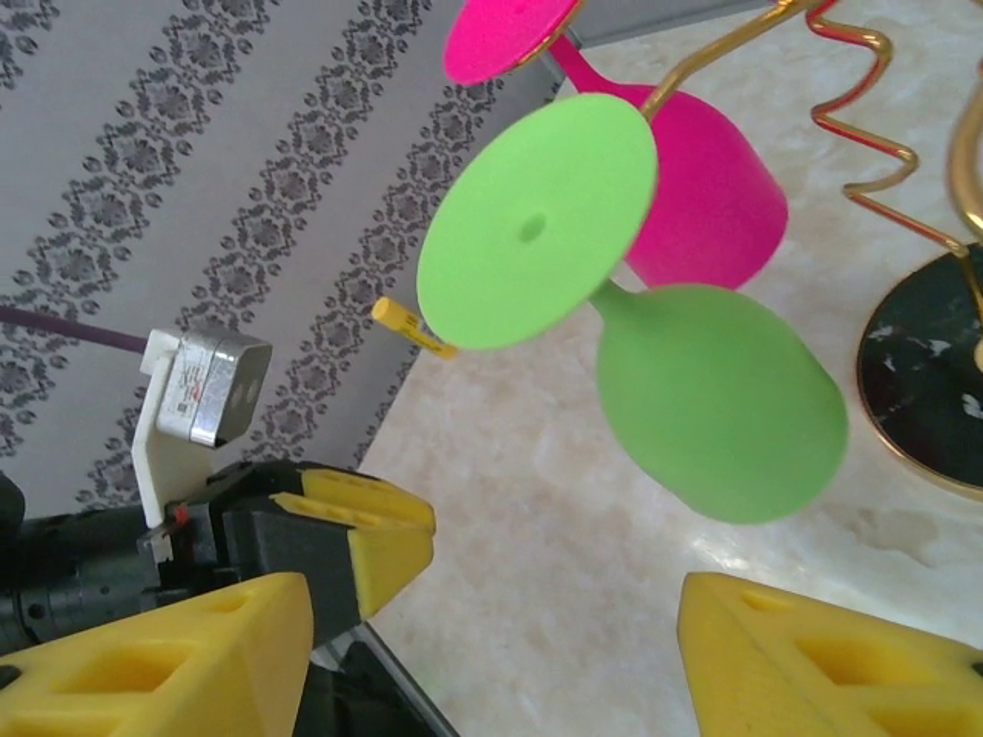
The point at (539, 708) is zero centimetres above the table.
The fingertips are thirty-two centimetres off the table.
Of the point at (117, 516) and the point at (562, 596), the point at (562, 596) is lower.
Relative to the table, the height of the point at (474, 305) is thirty-one centimetres.
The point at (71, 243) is thirty-five centimetres above the table.
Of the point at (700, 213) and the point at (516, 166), the point at (700, 213) is lower.
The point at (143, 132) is thirty-four centimetres above the table.
